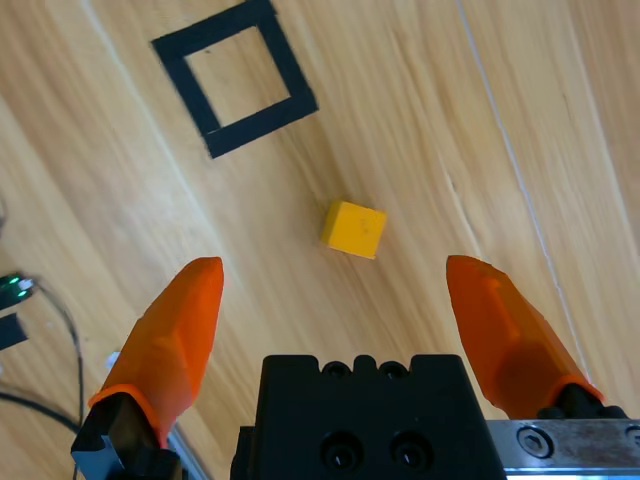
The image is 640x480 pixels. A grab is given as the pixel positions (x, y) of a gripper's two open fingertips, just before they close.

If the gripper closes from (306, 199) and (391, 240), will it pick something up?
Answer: Yes

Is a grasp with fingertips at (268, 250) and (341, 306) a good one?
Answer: No

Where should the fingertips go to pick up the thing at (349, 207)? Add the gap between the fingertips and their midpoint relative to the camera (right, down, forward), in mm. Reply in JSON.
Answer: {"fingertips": [[329, 262], [369, 191]], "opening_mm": 73, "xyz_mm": [26, -19, 350]}

